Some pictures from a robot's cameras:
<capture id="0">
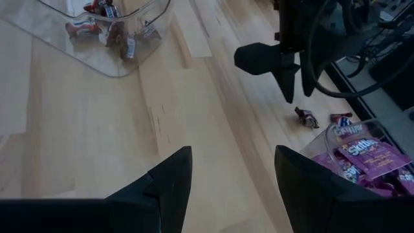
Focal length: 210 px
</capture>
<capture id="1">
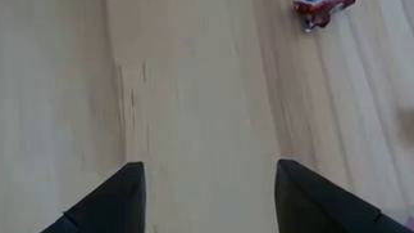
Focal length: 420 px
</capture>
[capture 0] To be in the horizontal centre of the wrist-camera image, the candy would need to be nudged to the right.
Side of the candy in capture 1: right.
